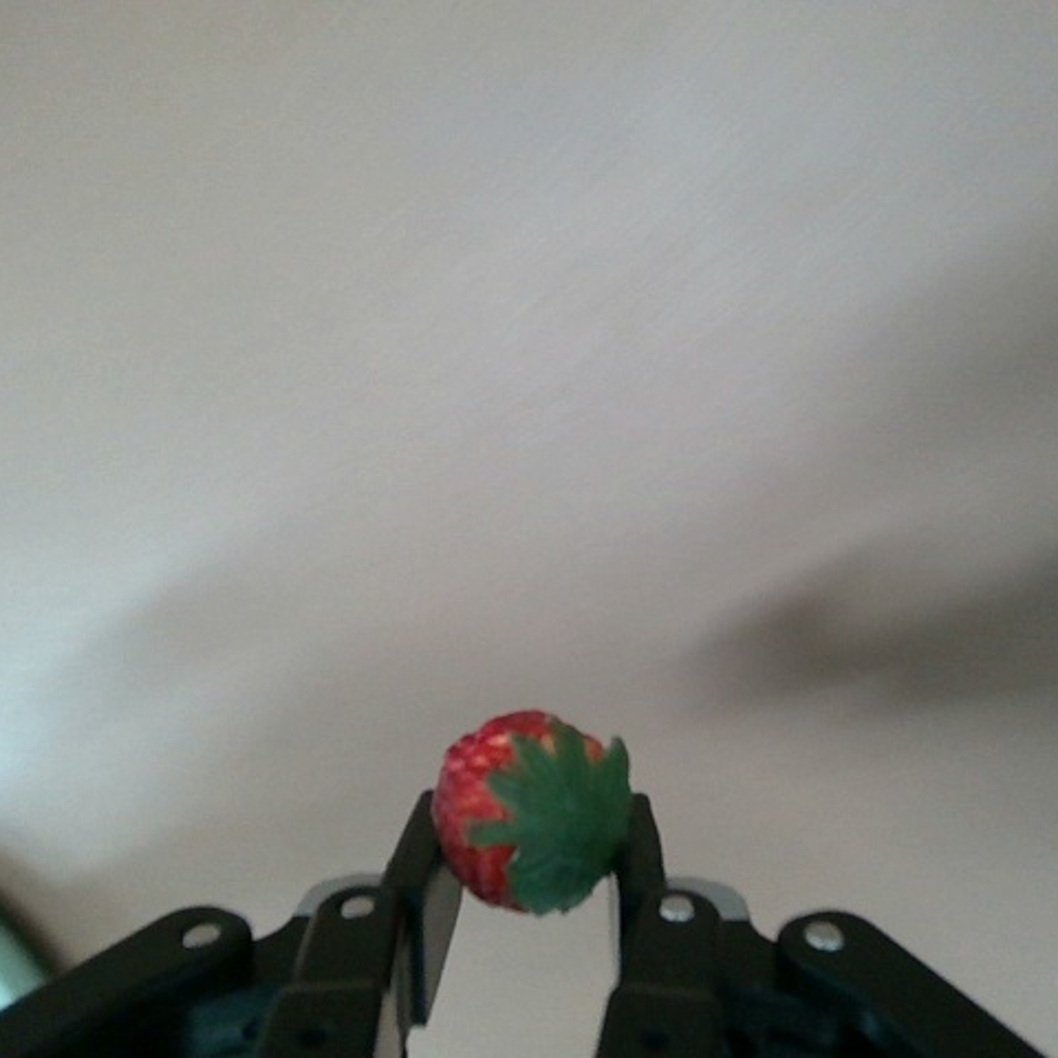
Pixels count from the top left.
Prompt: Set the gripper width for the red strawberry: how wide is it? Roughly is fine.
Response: Maybe 32 millimeters.

